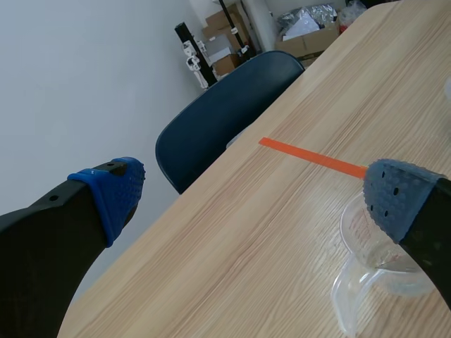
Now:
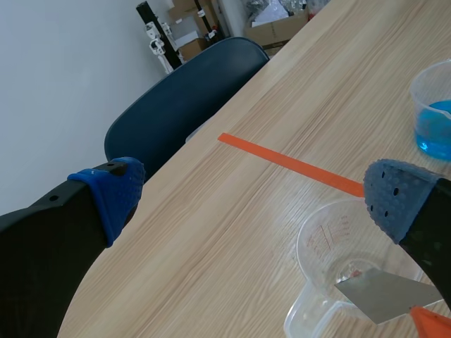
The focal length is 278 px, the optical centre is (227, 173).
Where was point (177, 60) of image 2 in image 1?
[211, 75]
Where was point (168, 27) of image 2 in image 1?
[203, 45]
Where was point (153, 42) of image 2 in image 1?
[190, 59]
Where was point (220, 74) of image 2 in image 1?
[258, 85]
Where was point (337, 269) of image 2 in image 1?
[377, 254]
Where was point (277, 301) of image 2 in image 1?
[321, 282]
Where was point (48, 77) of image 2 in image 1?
[100, 93]
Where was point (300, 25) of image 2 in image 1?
[333, 37]
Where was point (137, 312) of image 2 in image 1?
[191, 293]
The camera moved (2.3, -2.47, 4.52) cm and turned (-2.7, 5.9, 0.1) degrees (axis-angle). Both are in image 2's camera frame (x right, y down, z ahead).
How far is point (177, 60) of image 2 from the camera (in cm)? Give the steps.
Same point in image 1: (211, 75)
Lens distortion: small
With the camera's turn undone = (211, 75) rotated by (2.7, -5.9, -0.1) degrees = (181, 59)
Disparity in x = 181 − 177 = 4 px, too small to triangulate
Estimated depth ≈ 180.2 cm
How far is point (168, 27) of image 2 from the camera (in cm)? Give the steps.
Same point in image 1: (203, 45)
Lens distortion: small
With the camera's turn undone = (203, 45) rotated by (2.7, -5.9, -0.1) degrees = (173, 27)
Disparity in x = 173 − 168 = 5 px, too small to triangulate
Estimated depth ≈ 176.5 cm
